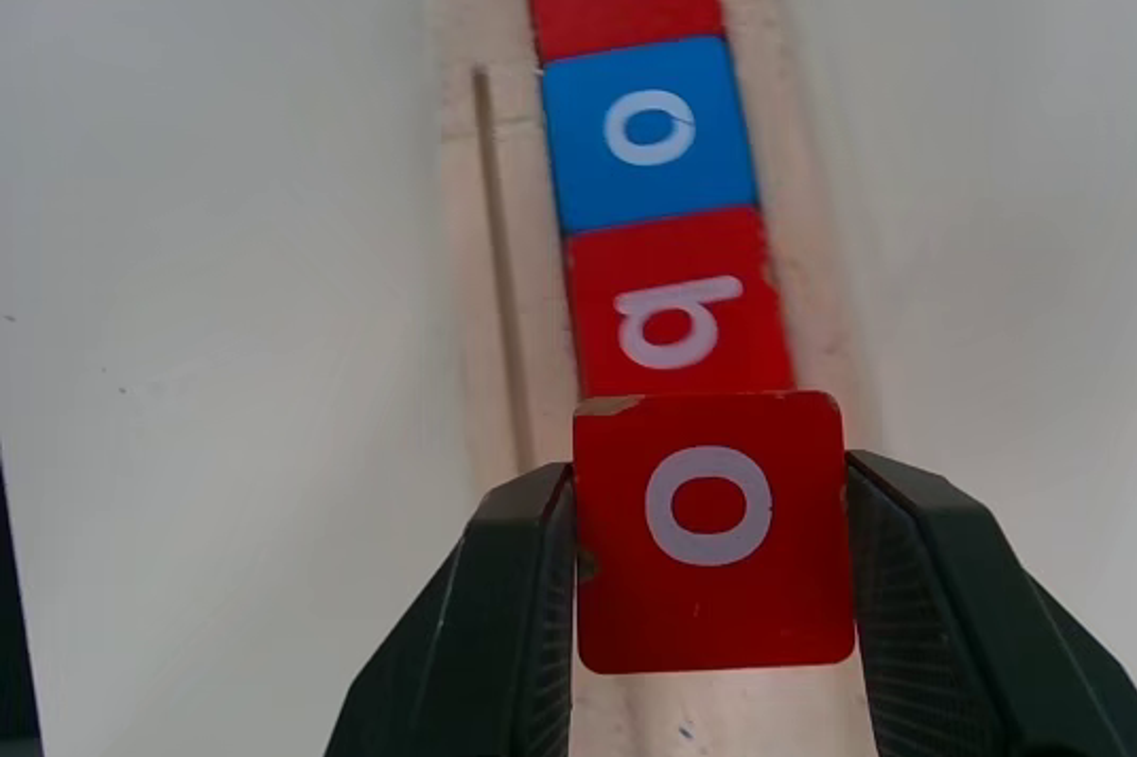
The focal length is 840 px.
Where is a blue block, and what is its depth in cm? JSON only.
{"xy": [662, 102], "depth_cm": 13.2}
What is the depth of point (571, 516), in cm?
9.2
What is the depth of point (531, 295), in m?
0.14
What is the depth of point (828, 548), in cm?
9.5
